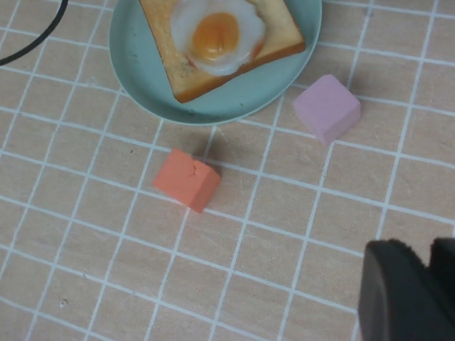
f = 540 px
**Between the pink cube @ [328, 107] and the orange-red cube @ [188, 180], which has the larger pixel column number, counting from the image's left edge: the orange-red cube @ [188, 180] or the pink cube @ [328, 107]? Return JSON.**
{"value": "the pink cube"}

**If the orange-red cube @ [188, 180] stays put and the pink cube @ [328, 107] is nudged so they touch, which way is the pink cube @ [328, 107] nudged, left or right, as the camera sees it? Return JSON.**
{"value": "left"}

